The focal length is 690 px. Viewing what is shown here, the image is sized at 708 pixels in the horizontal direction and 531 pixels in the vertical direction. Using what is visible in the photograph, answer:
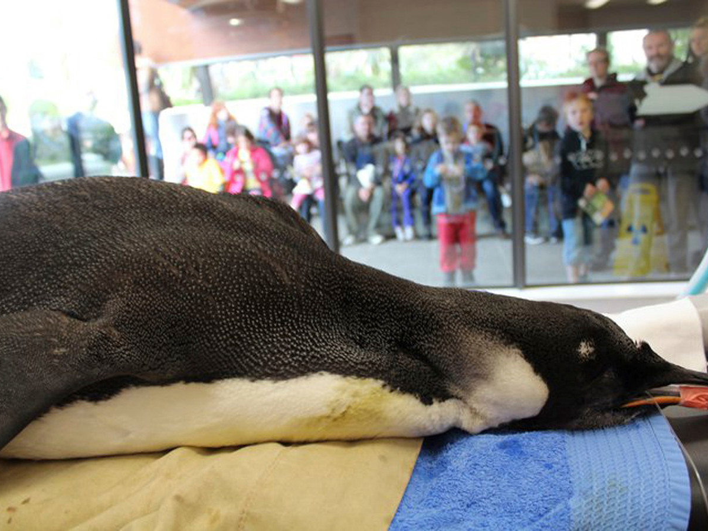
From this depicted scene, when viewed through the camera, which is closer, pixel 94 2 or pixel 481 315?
pixel 481 315

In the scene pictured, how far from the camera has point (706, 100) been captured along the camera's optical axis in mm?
3364

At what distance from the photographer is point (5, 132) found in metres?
3.83

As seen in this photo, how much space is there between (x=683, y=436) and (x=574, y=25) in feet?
10.1

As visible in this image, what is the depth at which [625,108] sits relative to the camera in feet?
11.3

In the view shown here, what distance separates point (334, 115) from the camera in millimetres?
3644

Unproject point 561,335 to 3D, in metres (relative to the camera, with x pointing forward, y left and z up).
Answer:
(0.75, -0.23, -0.08)

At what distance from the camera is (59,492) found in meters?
0.63

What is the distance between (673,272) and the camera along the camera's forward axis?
141 inches

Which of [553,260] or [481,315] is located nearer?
[481,315]

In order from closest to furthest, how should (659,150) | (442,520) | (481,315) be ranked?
(442,520) < (481,315) < (659,150)

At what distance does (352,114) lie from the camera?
3.64 metres

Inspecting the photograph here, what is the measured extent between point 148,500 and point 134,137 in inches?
132

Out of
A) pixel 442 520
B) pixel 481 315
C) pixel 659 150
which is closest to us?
pixel 442 520

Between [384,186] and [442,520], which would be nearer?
[442,520]

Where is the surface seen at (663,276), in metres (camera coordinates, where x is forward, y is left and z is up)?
(3.58, -1.61, -0.06)

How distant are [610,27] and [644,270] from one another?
124cm

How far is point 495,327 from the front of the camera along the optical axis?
2.44 ft

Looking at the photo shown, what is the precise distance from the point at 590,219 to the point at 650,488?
10.3 feet

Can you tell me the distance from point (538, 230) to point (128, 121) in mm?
2279

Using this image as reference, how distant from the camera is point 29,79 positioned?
382 centimetres

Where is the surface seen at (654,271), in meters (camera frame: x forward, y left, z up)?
(3.60, -1.57, -0.03)

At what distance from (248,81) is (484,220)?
1.47 m
